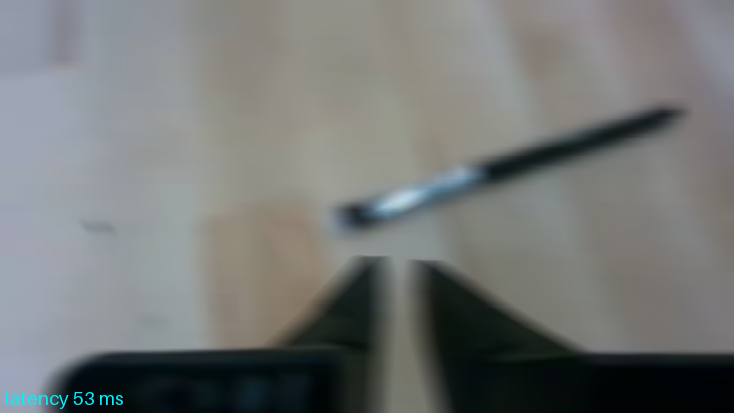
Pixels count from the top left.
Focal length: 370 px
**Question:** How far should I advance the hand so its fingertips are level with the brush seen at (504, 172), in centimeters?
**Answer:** 3.8 cm

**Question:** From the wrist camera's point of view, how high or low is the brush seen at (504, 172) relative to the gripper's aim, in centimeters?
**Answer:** up by 2.1 cm

